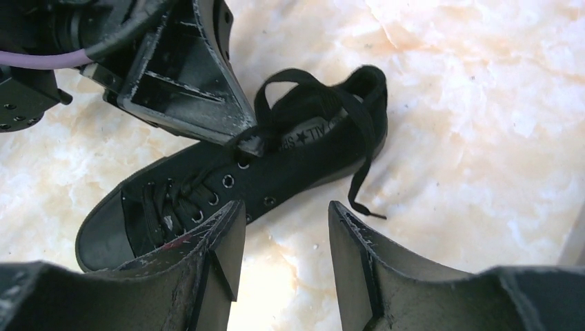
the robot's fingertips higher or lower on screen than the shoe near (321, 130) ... lower
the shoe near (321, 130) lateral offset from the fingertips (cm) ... right by 2.2
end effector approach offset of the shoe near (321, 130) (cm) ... 5.6
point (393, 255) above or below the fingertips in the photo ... below
